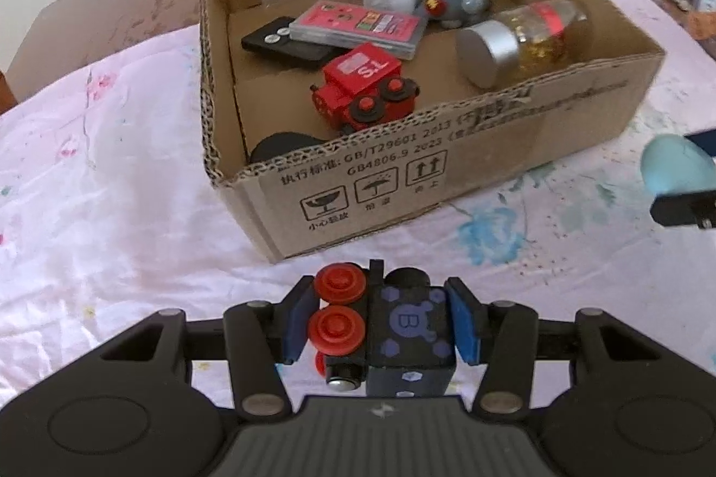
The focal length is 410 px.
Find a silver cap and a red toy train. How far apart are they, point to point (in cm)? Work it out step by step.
Silver cap: at (487, 49), depth ≈ 21.6 cm
Red toy train: at (364, 90), depth ≈ 21.1 cm
Gap in the image plane ≈ 7.5 cm
Depth gap = 21.6 - 21.1 = 0.5 cm
Total distance = sqrt(gap in the image plane^2 + depth gap^2) = sqrt(7.5^2 + 0.5^2) = 7.5 cm
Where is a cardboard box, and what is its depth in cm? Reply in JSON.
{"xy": [466, 137], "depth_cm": 17.3}
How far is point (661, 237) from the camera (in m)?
0.21
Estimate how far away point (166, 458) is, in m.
0.04
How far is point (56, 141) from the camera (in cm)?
25.5
